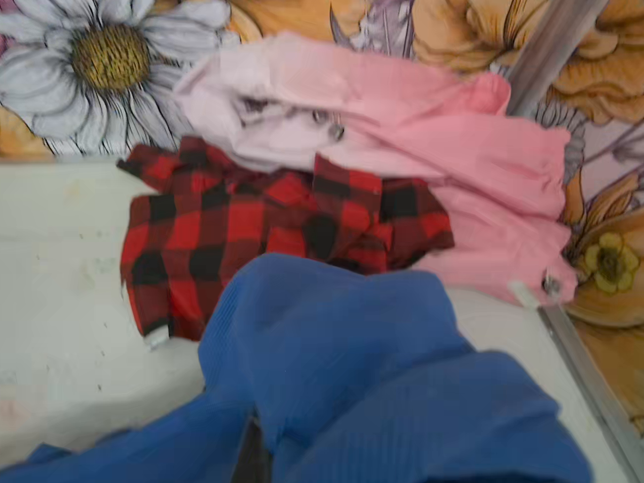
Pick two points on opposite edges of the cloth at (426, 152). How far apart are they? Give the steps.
Physical span ≈ 41.4 cm
Edges: (244, 45), (569, 237)
Apparent span = √((569 − 244)² + (237 − 45)²) = 377 px
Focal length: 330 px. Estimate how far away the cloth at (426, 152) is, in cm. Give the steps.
Depth = focal length × physical span / apparent span = 330 × 41.4 / 377 = 36.2 cm
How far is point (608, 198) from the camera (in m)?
0.383
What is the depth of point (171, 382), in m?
0.326
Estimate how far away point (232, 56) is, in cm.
35.4
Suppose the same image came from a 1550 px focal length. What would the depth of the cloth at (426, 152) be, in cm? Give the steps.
Depth = focal length × physical span / apparent span = 1550 × 41.4 / 377 = 170.2 cm
